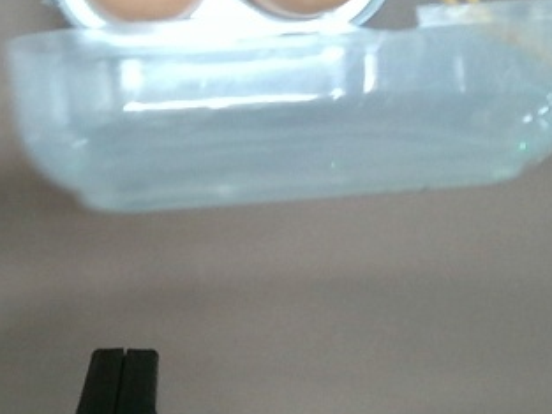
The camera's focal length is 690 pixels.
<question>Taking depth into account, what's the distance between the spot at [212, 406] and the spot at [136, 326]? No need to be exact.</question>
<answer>Around 42mm</answer>
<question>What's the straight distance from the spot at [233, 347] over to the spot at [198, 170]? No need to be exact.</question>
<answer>Around 74mm</answer>
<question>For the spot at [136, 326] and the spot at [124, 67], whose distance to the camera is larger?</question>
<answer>The spot at [136, 326]</answer>
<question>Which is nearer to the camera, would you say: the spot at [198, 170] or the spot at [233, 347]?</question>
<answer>The spot at [198, 170]</answer>
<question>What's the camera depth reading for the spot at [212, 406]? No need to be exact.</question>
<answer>Around 261mm</answer>
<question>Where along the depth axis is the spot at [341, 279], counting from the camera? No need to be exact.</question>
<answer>Around 259mm</answer>
